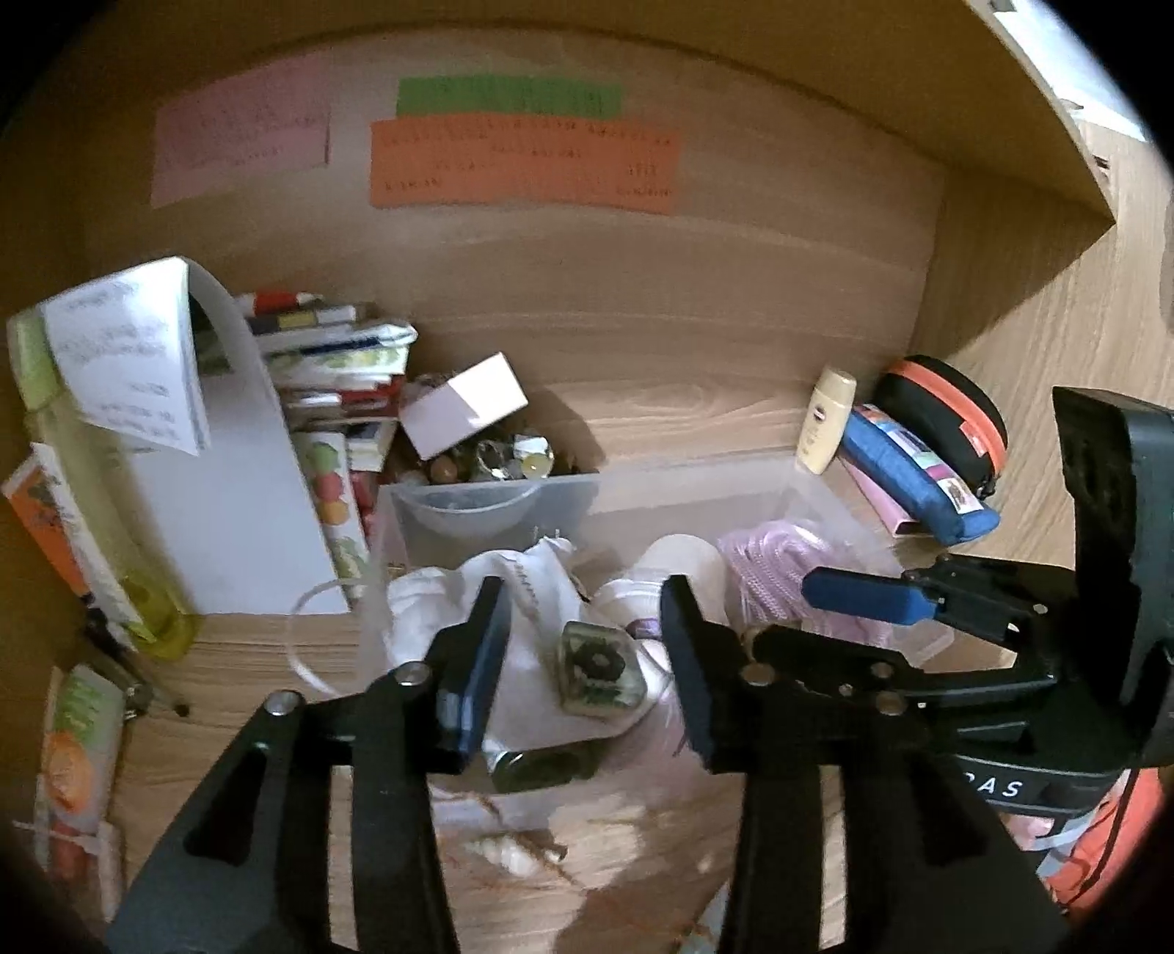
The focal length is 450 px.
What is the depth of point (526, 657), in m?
0.146
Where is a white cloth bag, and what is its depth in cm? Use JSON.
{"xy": [447, 594], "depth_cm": 15.6}
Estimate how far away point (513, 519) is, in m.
0.251
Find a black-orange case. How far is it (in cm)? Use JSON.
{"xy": [946, 411], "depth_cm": 30.7}
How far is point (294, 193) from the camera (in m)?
0.203
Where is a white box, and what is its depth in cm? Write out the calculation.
Position in the image: (462, 403)
Endpoints: (447, 380), (476, 433)
Size in the image = sqrt((476 - 447)**2 + (433 - 380)**2) = 60 px
True size ~ 3.5 cm
Depth = focal length * true size / size in the image = 450 * 3.5 / 60 = 26.2 cm
